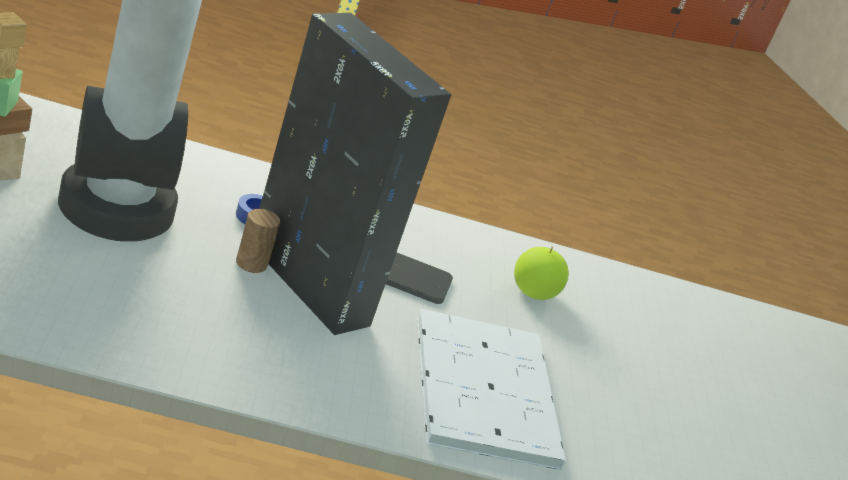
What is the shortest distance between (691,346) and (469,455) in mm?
447

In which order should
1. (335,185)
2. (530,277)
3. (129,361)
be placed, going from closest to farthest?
(129,361)
(335,185)
(530,277)

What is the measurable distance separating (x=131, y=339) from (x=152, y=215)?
0.194 m

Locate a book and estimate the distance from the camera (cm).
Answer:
[487,390], 140.2 cm

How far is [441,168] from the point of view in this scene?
136.72 inches

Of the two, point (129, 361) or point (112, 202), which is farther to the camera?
point (112, 202)

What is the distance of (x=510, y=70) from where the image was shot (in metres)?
4.208

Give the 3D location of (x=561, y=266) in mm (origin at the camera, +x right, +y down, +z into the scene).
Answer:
(176, 34, 1591)

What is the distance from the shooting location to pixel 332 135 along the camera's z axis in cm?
137.4

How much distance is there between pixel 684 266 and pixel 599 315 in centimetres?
185.1

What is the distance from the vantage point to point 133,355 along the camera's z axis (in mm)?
1296

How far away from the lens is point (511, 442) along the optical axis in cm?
133.8

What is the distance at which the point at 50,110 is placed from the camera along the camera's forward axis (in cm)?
165.1

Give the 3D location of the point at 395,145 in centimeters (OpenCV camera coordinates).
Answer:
(-3.0, -9.8, 129.8)

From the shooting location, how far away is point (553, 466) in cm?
134.8

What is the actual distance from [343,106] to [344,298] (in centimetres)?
21.6

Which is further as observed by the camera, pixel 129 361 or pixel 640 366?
pixel 640 366

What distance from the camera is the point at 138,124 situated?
1390 mm

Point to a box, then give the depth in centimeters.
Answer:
(348, 167), 136.1 centimeters
